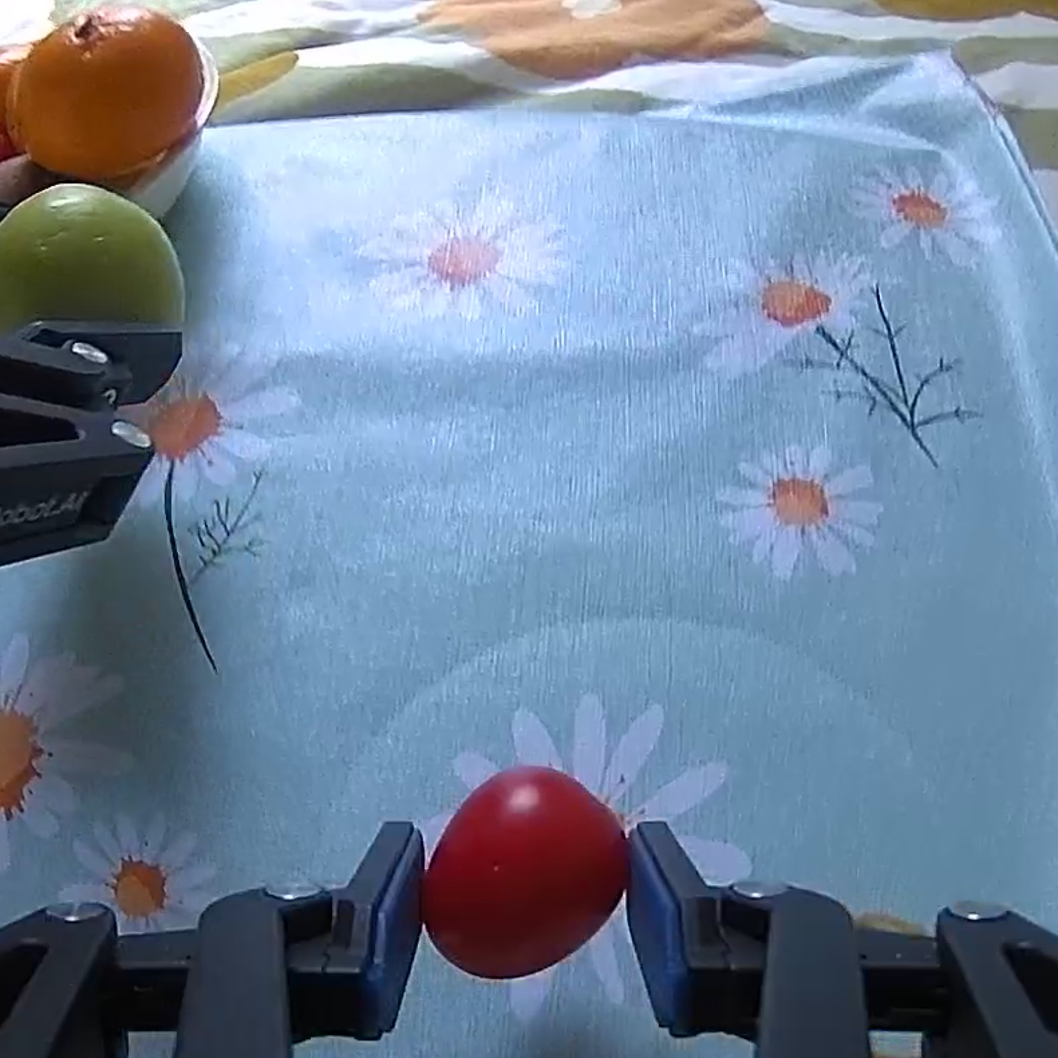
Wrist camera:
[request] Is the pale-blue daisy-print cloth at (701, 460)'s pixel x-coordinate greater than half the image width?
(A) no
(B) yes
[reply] (B)
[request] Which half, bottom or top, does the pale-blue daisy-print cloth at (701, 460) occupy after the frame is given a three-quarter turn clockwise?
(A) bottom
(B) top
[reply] (B)
